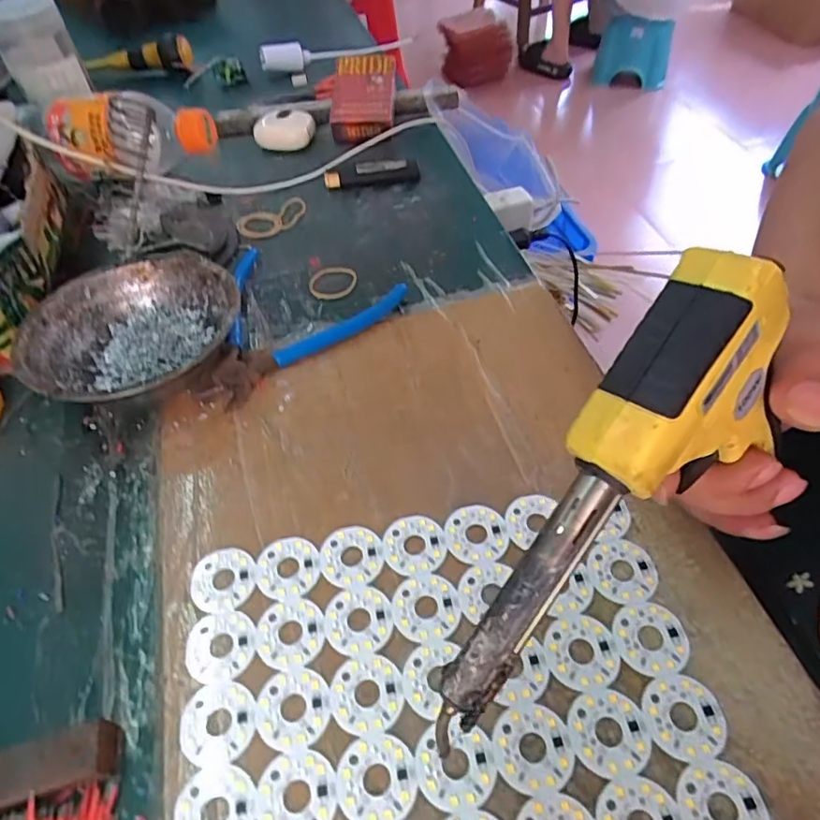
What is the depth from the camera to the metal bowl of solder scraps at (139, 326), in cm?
35.3
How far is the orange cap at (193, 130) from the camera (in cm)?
44.3
